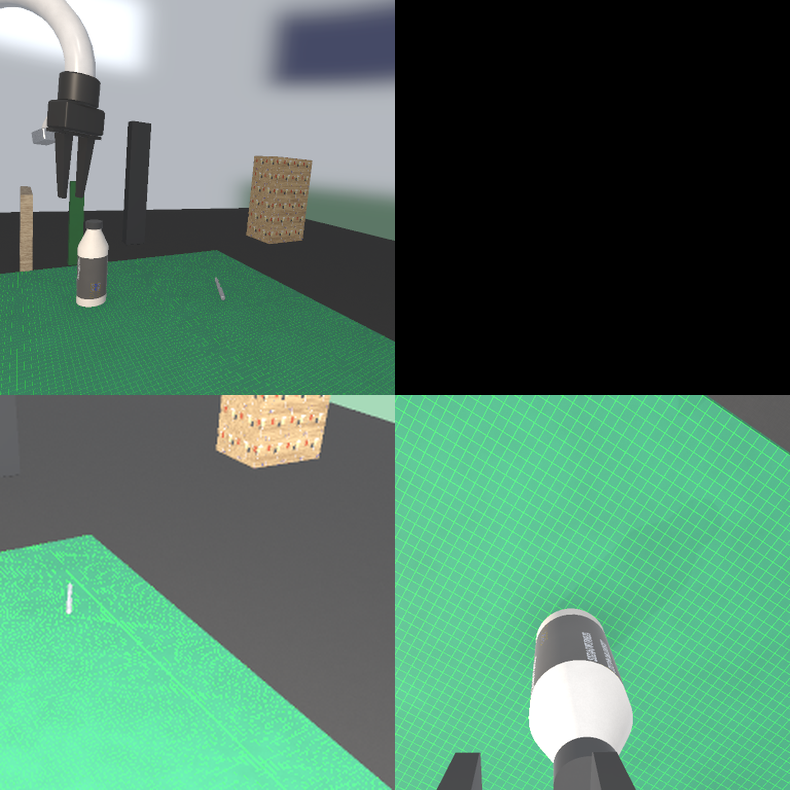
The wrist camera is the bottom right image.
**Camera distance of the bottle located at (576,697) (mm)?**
Close to 196 mm.

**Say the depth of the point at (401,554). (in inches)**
That's 11.4 in.

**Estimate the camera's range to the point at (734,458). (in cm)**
Looks like 29.7 cm.

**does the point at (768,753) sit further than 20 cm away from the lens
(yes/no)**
Yes.

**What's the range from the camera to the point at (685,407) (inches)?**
11.2 in from the camera.

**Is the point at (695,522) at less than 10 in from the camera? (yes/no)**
No.

